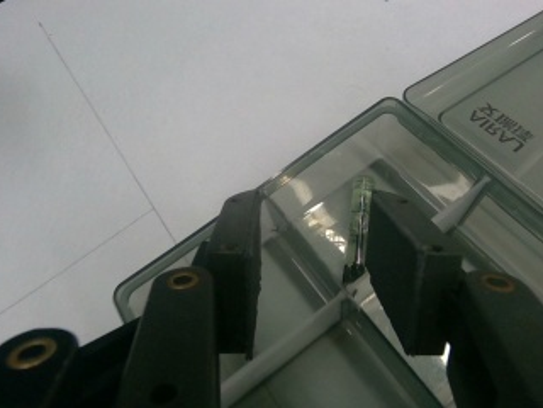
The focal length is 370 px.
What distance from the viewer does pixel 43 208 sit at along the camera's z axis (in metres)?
0.20

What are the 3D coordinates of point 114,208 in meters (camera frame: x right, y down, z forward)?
(-0.082, 0.002, 0.193)

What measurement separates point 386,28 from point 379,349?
182mm

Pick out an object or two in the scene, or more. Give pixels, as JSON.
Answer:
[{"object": "clear box", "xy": [394, 138]}]

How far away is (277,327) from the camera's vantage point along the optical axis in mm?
153

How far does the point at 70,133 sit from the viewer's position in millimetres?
222

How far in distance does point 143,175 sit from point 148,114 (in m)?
0.04

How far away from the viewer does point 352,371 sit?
0.457ft

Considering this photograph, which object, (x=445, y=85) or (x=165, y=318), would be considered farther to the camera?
(x=445, y=85)

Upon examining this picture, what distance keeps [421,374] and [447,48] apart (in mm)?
174

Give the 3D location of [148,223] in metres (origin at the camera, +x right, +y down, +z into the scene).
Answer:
(-0.061, 0.010, 0.186)

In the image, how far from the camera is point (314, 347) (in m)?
0.14

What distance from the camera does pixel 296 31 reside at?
0.23 m

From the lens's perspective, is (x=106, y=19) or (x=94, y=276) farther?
(x=106, y=19)

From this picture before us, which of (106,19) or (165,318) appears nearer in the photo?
(165,318)

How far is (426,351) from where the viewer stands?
0.08 meters

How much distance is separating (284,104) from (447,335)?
158 mm

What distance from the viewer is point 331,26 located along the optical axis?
0.742 ft
